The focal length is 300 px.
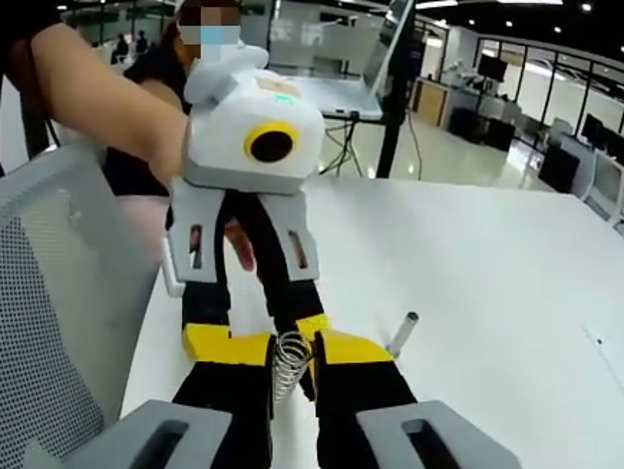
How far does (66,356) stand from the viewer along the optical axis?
0.165 m

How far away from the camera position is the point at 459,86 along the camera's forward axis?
4.152 meters

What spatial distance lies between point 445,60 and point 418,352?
6424 mm

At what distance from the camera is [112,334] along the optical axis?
0.746ft

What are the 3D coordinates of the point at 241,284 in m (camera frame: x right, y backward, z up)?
(-0.077, -0.328, -0.056)

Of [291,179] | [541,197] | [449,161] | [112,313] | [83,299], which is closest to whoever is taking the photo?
[291,179]

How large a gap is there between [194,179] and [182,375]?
0.170 meters

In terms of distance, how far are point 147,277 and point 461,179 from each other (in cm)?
316.4

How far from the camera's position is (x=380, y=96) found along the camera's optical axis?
60.8 centimetres

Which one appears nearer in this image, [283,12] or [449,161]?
[449,161]

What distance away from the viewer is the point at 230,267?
1.140ft

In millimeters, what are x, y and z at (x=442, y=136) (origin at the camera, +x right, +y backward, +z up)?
(2060, -4264, 1456)

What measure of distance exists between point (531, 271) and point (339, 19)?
18.162 feet

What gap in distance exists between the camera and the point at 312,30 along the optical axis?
4.500 m

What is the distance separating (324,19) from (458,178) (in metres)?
3.747

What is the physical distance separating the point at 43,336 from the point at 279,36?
5.688 meters

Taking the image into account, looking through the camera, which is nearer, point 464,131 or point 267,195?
point 267,195

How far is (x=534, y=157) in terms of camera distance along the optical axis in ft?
12.831

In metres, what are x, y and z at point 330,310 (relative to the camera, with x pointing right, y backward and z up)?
(0.020, -0.317, -0.081)

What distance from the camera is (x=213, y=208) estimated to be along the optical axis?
16.9 centimetres

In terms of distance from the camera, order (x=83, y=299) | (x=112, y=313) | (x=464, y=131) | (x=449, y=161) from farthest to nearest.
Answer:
(x=464, y=131) → (x=449, y=161) → (x=112, y=313) → (x=83, y=299)

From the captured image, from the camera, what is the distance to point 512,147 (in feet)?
14.041

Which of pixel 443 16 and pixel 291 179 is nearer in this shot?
pixel 291 179
